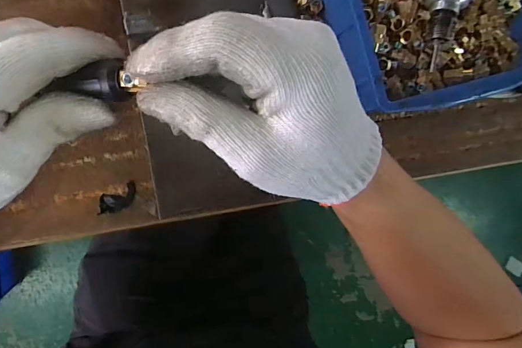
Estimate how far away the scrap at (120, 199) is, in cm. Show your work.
Edges: (98, 209), (137, 190)
Physical size ≈ 4.2 cm
Size in the image = √((137 − 98)² + (209 − 190)²) = 43 px
Focal length ≈ 380 px
Distance = focal length × physical size / size in the image = 380 × 4.2 / 43 = 37.1 cm
